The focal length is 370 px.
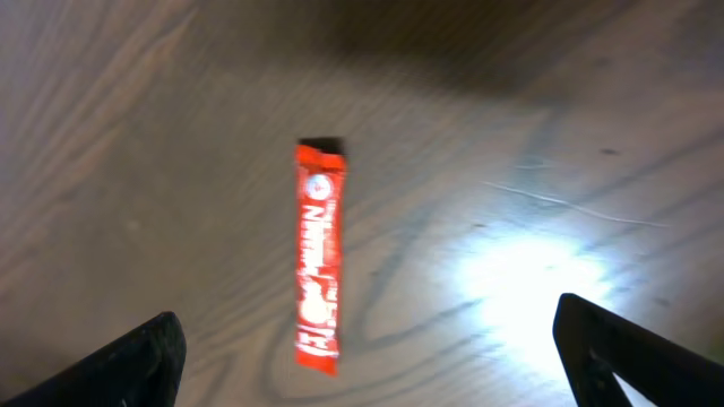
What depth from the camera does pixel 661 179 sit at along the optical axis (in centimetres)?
17.1

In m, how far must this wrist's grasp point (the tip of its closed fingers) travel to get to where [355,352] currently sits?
0.168

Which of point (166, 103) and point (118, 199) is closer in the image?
point (166, 103)

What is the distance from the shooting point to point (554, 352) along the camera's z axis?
207mm

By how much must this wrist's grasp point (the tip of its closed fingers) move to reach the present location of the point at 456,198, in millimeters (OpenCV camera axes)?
(54, -37, 108)

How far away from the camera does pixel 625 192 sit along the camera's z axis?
0.581ft

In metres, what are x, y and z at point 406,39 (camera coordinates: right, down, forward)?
(0.025, -0.085, 0.191)

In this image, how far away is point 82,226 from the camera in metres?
0.303

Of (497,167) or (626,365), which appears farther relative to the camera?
(497,167)

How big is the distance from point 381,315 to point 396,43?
0.534ft

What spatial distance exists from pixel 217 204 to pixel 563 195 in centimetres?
21.3

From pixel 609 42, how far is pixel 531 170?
6.6 cm

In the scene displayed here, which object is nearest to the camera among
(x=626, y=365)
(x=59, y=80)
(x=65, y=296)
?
(x=626, y=365)

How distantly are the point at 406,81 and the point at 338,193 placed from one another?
7.2 centimetres

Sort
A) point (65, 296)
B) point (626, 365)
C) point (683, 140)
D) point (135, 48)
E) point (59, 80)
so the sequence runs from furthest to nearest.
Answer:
point (65, 296), point (59, 80), point (135, 48), point (683, 140), point (626, 365)

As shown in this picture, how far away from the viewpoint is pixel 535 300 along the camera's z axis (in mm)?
203

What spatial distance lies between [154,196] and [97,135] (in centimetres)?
6.4

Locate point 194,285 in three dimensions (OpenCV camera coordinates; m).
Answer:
(-0.126, 0.064, 0.280)

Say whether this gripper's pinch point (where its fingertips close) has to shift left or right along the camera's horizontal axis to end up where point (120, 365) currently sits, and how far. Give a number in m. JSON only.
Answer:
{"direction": "left", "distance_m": 0.046}

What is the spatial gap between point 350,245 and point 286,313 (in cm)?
7.4

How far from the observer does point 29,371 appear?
1.251 feet

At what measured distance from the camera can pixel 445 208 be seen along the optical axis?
206 mm

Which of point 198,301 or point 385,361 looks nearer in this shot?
point 385,361

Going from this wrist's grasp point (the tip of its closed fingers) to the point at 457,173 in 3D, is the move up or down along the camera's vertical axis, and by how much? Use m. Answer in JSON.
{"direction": "up", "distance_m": 0.050}

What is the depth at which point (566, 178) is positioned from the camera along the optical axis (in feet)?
0.602

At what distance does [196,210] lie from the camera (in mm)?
261

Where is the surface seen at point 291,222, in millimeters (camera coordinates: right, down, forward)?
(-44, 13, 239)
